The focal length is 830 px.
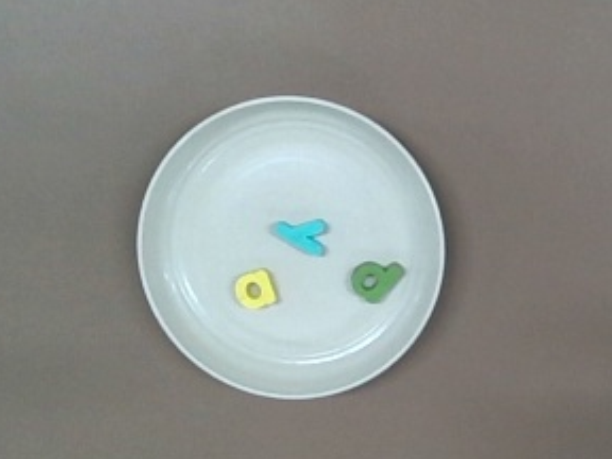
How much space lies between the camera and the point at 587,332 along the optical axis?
0.543m

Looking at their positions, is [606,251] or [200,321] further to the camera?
[200,321]

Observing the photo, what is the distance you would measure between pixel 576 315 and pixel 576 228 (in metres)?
0.060

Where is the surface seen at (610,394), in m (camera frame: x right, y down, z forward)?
(0.211, 0.115, 0.548)

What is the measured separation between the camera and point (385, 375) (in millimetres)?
568

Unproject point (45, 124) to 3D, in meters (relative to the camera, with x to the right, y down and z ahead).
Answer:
(-0.170, -0.070, 0.572)

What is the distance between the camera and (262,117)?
53.9cm

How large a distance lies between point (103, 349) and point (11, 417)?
85 mm

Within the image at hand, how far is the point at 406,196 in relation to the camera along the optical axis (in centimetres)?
53.5

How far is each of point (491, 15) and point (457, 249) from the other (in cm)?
15.5

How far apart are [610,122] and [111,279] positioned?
1.158 feet

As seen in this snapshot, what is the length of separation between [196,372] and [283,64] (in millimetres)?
220

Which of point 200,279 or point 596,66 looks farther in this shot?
point 200,279

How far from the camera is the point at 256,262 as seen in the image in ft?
1.846

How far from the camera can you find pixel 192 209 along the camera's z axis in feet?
1.836

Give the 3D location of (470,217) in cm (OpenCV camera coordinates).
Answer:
(11.0, -0.8, 54.3)

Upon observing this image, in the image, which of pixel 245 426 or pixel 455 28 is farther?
pixel 245 426

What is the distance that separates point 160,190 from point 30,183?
97 mm

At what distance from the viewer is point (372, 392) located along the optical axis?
0.571 metres

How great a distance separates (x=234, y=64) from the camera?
54.9cm

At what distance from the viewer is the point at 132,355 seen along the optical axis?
1.939 ft
